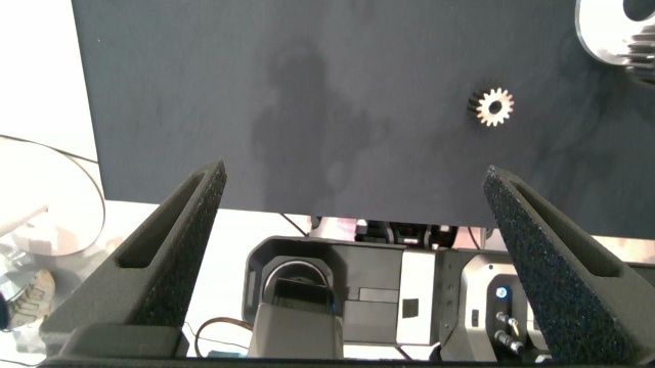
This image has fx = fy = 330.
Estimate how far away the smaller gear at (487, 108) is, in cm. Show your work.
True span ≈ 4.4 cm
Opposite edges: (472, 112), (513, 103)
Span in pixels = √((513 − 472)² + (112 − 103)²) = 42 px
Distance from the camera = focal length × true span ÷ span in pixels = 330 × 4.4 ÷ 42 = 34.6 cm
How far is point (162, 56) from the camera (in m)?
0.353
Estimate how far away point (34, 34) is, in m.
1.038
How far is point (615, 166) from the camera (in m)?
0.427
